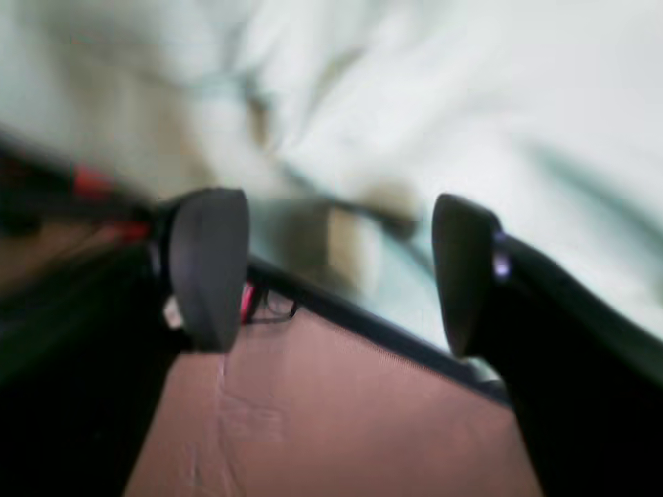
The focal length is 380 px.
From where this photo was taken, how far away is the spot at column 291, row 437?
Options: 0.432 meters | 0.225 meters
0.225 meters
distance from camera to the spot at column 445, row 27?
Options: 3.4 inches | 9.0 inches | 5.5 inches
5.5 inches
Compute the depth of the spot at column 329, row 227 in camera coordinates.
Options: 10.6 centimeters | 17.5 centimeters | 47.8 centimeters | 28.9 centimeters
17.5 centimeters
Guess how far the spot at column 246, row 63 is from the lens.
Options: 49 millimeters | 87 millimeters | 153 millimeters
153 millimeters
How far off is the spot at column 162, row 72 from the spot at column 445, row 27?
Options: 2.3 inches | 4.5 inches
4.5 inches
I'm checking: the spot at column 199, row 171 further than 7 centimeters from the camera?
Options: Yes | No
Yes
